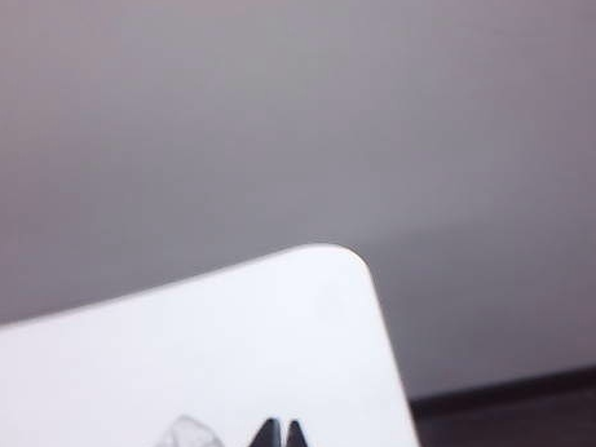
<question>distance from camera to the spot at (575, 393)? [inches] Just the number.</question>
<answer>47.3</answer>
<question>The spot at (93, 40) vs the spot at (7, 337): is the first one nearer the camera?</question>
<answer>nope</answer>
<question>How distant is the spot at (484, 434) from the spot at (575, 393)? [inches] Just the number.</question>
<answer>8.5</answer>
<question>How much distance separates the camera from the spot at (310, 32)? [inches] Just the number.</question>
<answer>28.0</answer>
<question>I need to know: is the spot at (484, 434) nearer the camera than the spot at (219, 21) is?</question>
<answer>nope</answer>
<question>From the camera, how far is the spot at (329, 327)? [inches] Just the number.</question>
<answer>17.2</answer>
